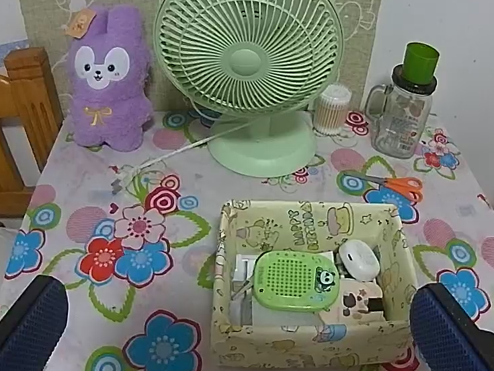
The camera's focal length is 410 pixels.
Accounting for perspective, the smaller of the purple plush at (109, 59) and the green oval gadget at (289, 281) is the green oval gadget.
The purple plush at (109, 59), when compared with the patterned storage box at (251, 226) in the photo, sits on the left.
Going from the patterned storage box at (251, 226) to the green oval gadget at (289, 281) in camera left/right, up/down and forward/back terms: 1.5 inches to the right, 2.1 inches down and 1.6 inches back.
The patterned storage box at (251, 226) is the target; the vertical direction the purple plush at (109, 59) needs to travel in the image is down.
